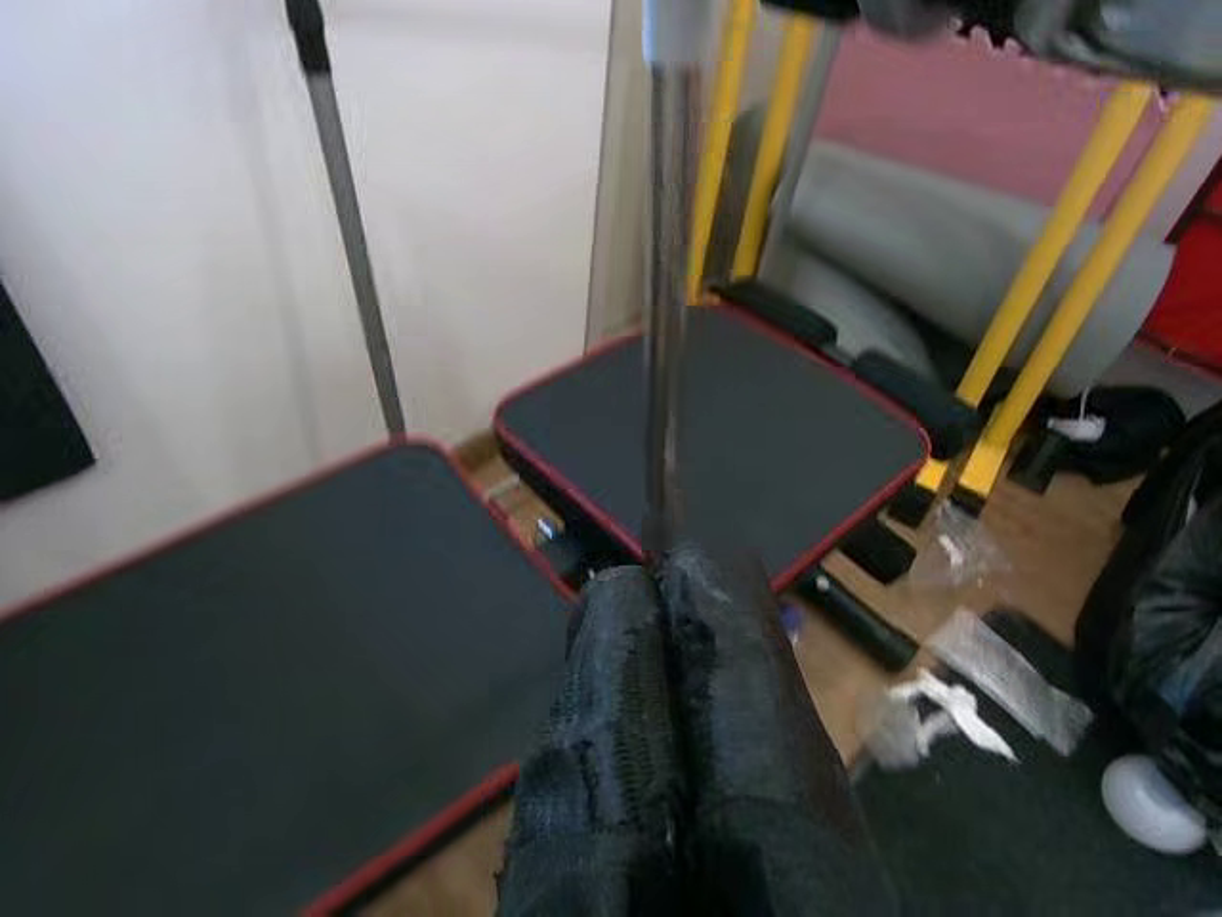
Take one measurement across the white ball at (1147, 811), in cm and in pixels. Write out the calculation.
Real size: about 7.5 cm
Edge pixels: (1127, 831), (1174, 787)
Size in pixels = sqrt((1174 - 1127)^2 + (831 - 787)^2) = 64 px
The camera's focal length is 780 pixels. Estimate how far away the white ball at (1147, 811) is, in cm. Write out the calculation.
Depth = focal length * real size / size in pixels = 780 * 7.5 / 64 = 91.4 cm
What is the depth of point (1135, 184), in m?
1.008
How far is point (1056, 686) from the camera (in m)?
1.024
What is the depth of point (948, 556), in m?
1.110
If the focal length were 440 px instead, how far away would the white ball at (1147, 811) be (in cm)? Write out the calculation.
Depth = focal length * real size / size in pixels = 440 * 7.5 / 64 = 51.6 cm
